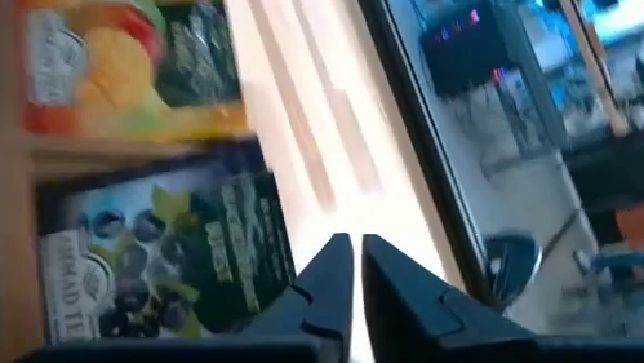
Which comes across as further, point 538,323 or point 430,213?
point 538,323

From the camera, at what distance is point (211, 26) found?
0.15 meters

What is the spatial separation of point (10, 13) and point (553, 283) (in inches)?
137.54

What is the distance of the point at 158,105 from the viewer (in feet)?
0.45

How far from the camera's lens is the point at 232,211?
12.8 cm

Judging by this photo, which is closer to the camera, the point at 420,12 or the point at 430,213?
the point at 430,213

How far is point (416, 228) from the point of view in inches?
12.65

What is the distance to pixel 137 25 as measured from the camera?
0.14 meters

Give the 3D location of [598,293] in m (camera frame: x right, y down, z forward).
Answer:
(1.999, 0.814, 3.005)

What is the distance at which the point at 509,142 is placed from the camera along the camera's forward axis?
308.9cm

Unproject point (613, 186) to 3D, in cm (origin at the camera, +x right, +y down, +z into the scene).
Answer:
(256.9, 4.6, 365.0)

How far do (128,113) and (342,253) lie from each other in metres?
0.09

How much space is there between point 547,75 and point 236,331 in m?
3.34

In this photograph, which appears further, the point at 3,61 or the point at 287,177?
the point at 287,177

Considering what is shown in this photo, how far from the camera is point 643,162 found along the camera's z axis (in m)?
3.51

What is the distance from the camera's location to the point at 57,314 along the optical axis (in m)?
0.11

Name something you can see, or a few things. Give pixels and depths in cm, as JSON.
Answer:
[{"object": "black sachet", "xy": [167, 266], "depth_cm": 12.2}, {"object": "orange sachet", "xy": [114, 40], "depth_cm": 13.8}]

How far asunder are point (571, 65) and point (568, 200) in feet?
5.03
